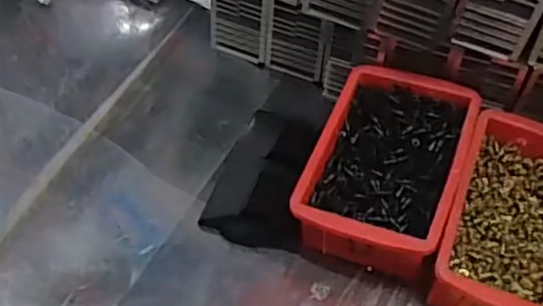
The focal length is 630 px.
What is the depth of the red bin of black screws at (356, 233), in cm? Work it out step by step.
Edges: (410, 72), (351, 262)
Physical size ≈ 14.3 cm
Size in pixels = √((410 - 351)² + (262 - 72)²) = 199 px
Depth = focal length · physical size / size in pixels = 630 · 14.3 / 199 = 45.3 cm
